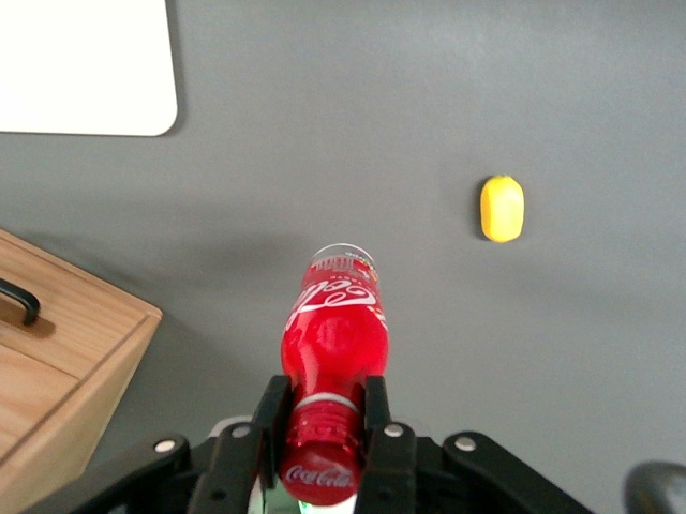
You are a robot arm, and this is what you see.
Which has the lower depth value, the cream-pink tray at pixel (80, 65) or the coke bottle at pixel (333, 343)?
The coke bottle.
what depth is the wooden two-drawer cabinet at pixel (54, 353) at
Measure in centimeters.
Approximately 42.5 cm.
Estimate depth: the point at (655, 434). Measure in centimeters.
Somewhere near 66.6 cm.
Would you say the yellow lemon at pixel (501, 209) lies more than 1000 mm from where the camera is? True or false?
False
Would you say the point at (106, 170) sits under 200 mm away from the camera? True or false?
False
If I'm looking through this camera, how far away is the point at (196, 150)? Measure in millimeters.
Roughly 499 mm.
